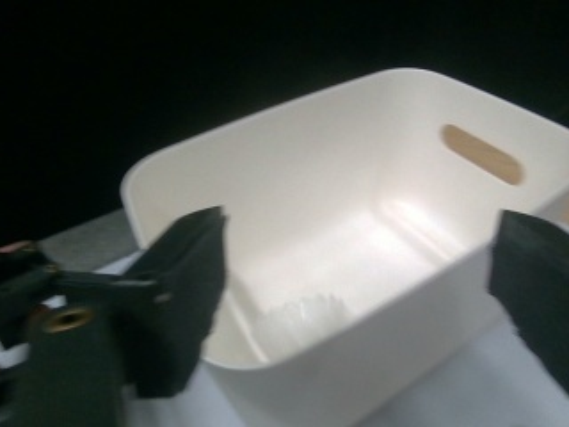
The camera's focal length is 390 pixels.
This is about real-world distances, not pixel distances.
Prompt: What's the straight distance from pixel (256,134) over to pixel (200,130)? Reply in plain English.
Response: It's about 103.4 cm.

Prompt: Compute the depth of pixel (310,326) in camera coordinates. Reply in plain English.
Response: Maybe 29.9 cm.

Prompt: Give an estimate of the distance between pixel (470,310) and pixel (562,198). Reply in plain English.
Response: Around 8.4 cm, point to point.

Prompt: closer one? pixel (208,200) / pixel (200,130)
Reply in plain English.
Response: Pixel (208,200) is nearer.

